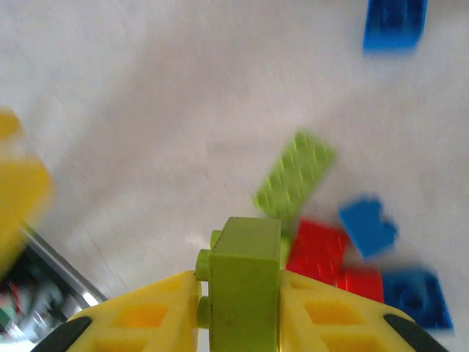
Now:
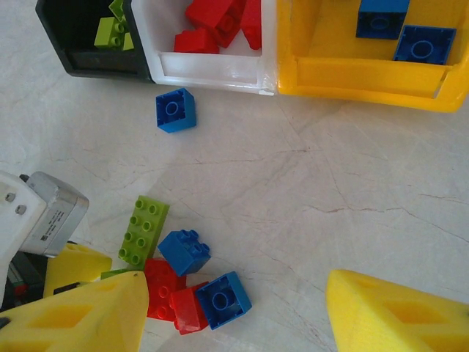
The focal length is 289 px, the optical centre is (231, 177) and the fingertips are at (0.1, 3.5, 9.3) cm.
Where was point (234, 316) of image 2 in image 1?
[435, 326]
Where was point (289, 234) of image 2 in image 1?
out of view
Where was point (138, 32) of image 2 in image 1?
out of view
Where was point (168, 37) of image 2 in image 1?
out of view
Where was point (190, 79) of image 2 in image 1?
out of view
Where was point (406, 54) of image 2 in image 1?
out of view
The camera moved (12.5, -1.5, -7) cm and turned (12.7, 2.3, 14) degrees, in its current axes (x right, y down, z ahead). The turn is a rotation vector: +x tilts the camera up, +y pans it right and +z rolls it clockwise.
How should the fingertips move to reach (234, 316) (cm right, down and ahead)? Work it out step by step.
In image 1: (435, 326)
Lens distortion: small
With the camera's turn undone = (435, 326) rotated by (-12.7, -2.3, -14) degrees = (484, 349)
Parallax in x = 484 - 234 = 250 px
Pixels from centre = 484 - 231 = 253 px
Depth = (focal length · move right - pixels from centre · move ahead) / parallax = (289 · 12.5 - 253 · (-7)) / 250 = (3612.5 - (-1771)) / 250 = 5383.5 / 250 = 21.5 cm
Right of the camera ≈ 0.3 cm
Down from the camera ≈ 10.5 cm
Offset = (right, down, depth) - fingertips = (0.3, 10.5, 21.5) - (0.1, 3.5, 9.3) = (0.2, 7.0, 12.2) cm
If I closed now, would that point be between the fingertips? no
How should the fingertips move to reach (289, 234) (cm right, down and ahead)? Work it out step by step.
In image 1: out of view, so can't triangulate
Depth ≈ 23.1 cm
Right of the camera = (x - centre x) · depth / focal length = (289 - 231) · 23.1 / 289 = 4.6 cm
Down from the camera = (y - centre y) · depth / focal length = (234 - 177) · 23.1 / 289 = 4.6 cm
Offset = (right, down, depth) - fingertips = (4.6, 4.6, 23.1) - (0.1, 3.5, 9.3) = (4.5, 1.1, 13.8) cm
If I closed now, would that point be between the fingertips? no
